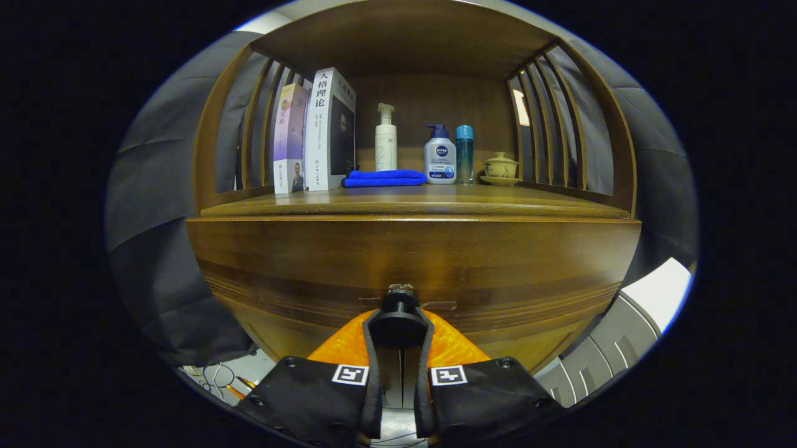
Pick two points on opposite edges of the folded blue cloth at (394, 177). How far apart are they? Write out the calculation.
Real size ≈ 13.4 cm
Edges: (344, 179), (425, 176)
Size in pixels = √((425 - 344)² + (179 - 176)²) = 81 px
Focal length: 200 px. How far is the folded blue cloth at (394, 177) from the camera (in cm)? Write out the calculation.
Distance = focal length · real size / size in pixels = 200 · 13.4 / 81 = 33.1 cm
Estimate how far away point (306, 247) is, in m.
0.153
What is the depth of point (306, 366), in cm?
6.4
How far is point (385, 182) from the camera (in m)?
0.318
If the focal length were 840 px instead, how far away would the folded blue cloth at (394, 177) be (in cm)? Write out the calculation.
Distance = focal length · real size / size in pixels = 840 · 13.4 / 81 = 139.0 cm
